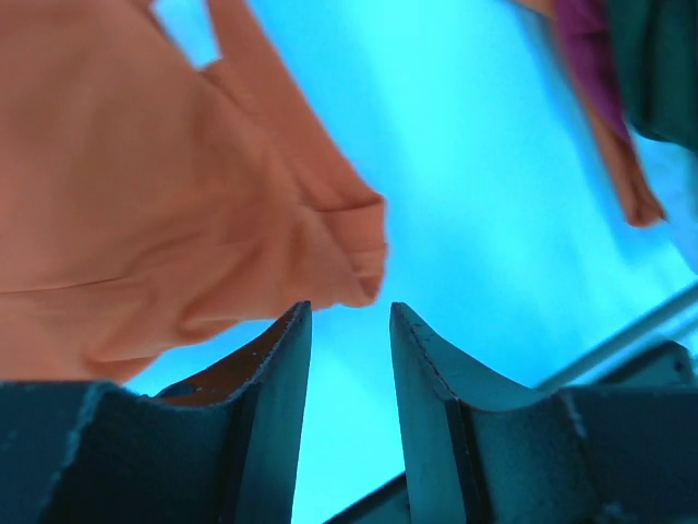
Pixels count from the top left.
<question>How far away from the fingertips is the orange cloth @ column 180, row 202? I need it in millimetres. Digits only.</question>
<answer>98</answer>
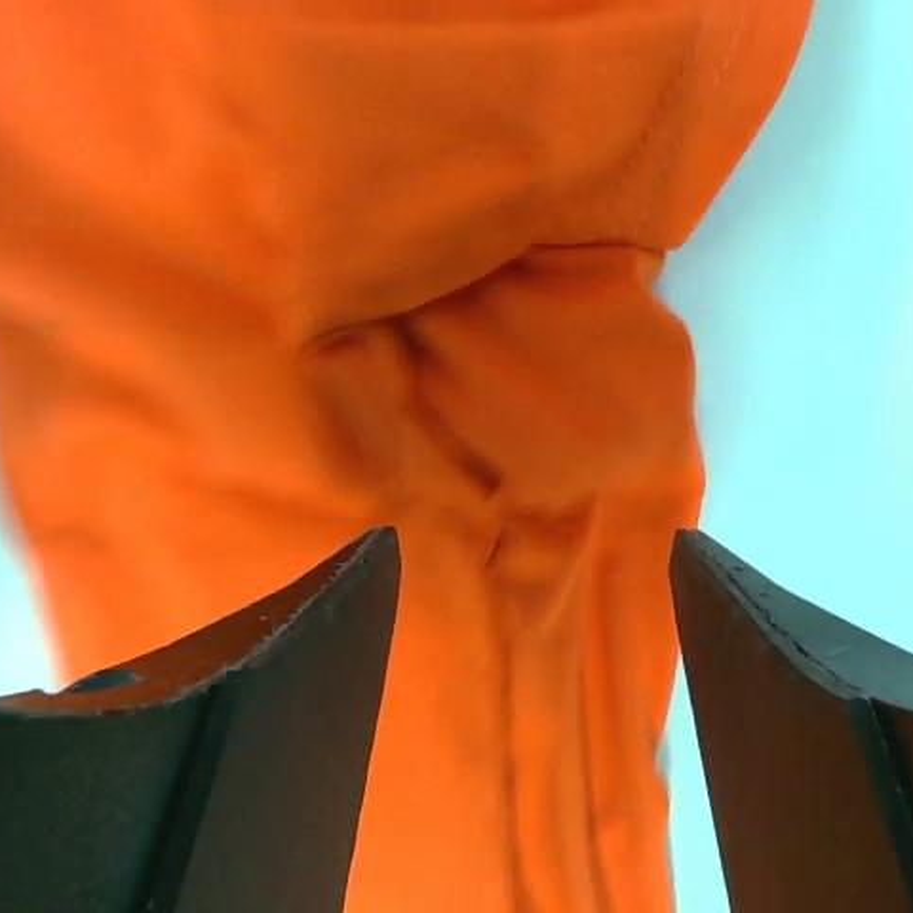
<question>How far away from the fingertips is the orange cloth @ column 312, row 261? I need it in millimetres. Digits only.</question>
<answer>75</answer>
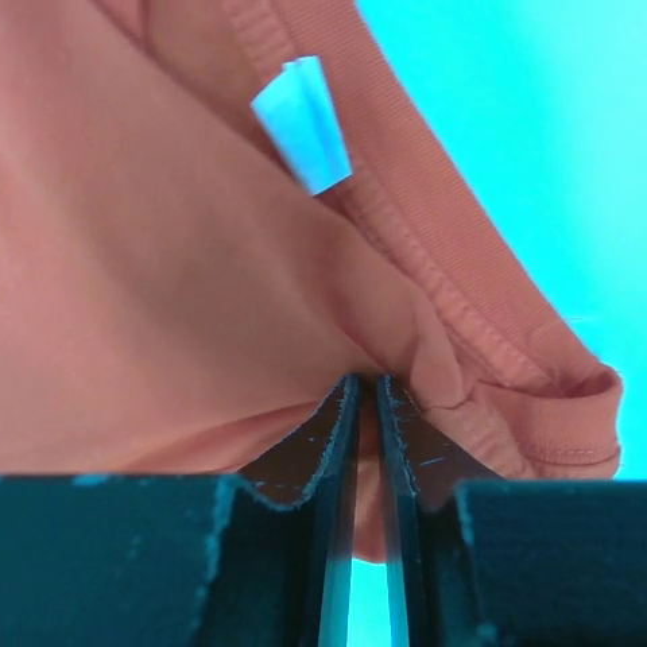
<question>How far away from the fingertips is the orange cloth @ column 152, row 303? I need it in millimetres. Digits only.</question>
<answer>64</answer>
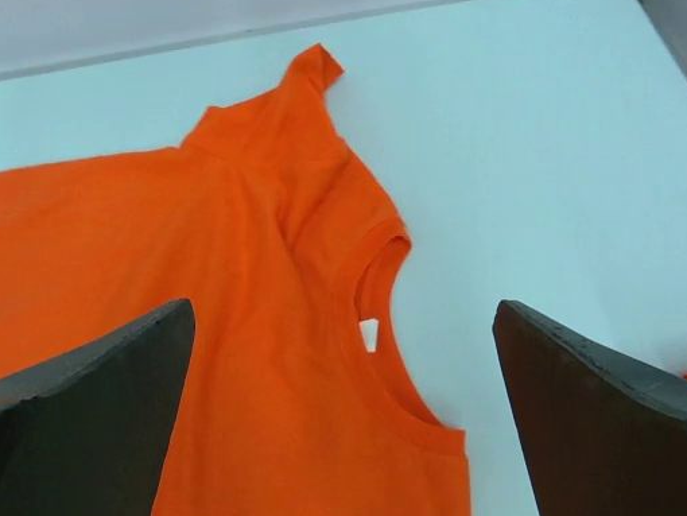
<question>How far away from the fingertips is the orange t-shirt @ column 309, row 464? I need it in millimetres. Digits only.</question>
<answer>272</answer>
